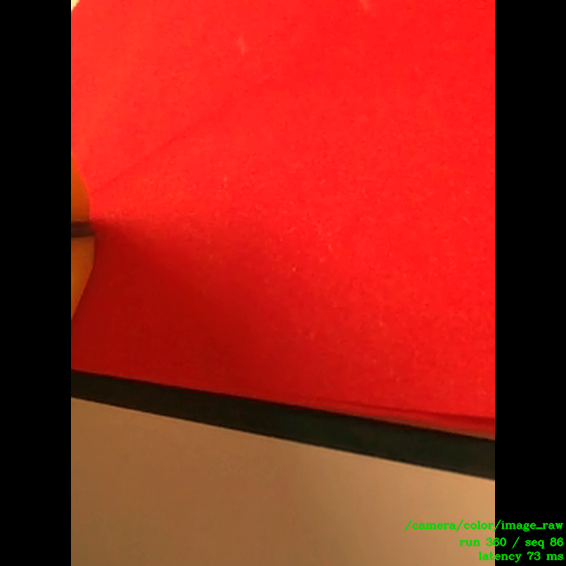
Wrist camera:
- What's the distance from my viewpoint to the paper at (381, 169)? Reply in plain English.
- Roughly 86 millimeters.
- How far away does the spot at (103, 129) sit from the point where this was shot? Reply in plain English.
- Roughly 106 millimeters from the viewpoint.
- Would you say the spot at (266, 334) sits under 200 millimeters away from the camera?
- yes
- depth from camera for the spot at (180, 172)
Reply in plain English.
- About 95 millimeters from the camera.
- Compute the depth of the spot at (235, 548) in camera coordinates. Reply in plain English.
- Somewhere near 69 millimeters.
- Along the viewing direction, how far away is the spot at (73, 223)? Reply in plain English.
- The depth is 83 millimeters.
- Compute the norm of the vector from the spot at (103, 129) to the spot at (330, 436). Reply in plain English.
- About 64 millimeters, straight-line.
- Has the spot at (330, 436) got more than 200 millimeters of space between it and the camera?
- no
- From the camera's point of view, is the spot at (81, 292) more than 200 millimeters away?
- no
